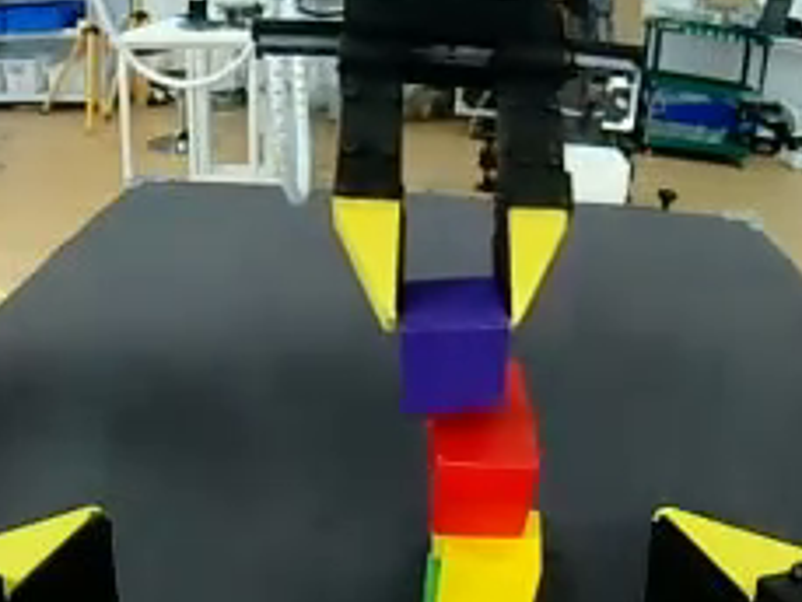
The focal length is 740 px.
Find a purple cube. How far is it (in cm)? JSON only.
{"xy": [450, 320], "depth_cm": 21.0}
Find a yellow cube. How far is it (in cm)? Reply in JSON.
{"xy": [492, 575], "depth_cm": 20.8}
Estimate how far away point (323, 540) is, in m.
0.327
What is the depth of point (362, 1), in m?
0.237
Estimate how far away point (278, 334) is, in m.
0.498
